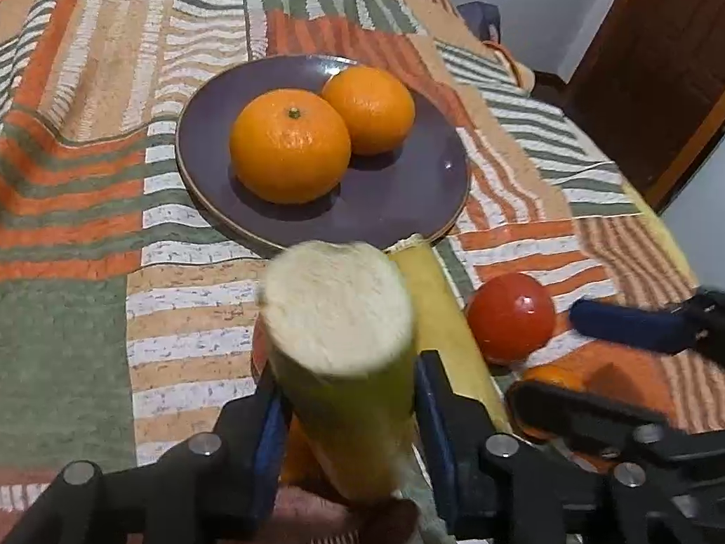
To bring the small orange @ (290,147) over to the red fruit @ (509,311), does the robot need to move it down or up in the image?
down

Image-space vertical direction needed to move the red fruit @ (509,311) onto the purple plate @ (399,194): up or down?
up

In the picture, would the red fruit @ (509,311) be moved right or left to get to the purple plate @ (399,194)?
left

Horizontally in the photo, is the path from the red fruit @ (509,311) to the small orange @ (290,147) to the right or to the left?
left

Is the small orange @ (290,147) narrow enough for a 90 mm grip?
Yep.

